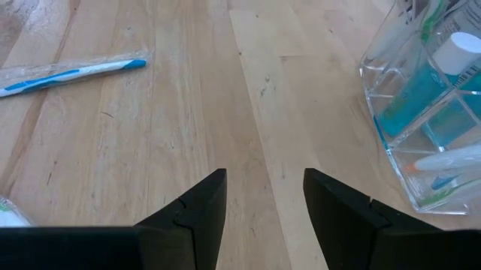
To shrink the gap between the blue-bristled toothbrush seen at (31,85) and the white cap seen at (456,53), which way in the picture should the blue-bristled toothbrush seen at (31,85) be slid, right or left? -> Right
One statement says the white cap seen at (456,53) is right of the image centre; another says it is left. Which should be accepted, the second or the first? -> The first
